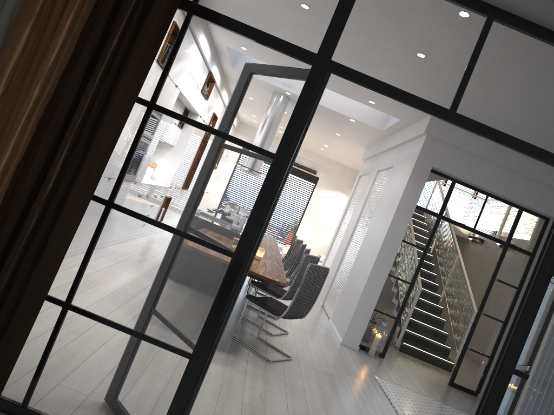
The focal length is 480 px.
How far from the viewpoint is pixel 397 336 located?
7.94 meters

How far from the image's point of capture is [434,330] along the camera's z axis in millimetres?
8243

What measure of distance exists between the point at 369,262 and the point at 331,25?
4903 millimetres

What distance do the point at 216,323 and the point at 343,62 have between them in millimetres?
1398

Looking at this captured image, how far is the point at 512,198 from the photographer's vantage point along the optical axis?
6.55 metres

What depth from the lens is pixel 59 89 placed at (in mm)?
1995

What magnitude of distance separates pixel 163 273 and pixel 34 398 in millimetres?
843

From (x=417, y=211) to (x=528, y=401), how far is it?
4798 mm

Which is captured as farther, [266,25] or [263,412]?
[263,412]

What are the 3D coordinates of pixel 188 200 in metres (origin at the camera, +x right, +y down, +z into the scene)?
(-0.42, 0.03, 2.30)

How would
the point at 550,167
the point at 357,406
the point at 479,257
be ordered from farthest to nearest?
the point at 479,257, the point at 550,167, the point at 357,406

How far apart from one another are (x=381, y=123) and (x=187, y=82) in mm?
6666

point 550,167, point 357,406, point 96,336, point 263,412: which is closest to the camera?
point 96,336

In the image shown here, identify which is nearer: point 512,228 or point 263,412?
point 263,412

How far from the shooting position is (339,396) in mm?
4389

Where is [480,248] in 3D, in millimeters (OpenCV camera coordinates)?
(4905, 1289, 11579)

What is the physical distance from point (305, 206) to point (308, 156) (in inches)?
61.2

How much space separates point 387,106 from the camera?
6.96 meters

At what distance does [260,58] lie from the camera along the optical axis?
7.60 ft

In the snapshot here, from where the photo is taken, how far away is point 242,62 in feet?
7.59

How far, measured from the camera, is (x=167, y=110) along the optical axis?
7.54ft

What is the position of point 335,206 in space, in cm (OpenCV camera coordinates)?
(182, 35, 1489)

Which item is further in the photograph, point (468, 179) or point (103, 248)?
point (468, 179)
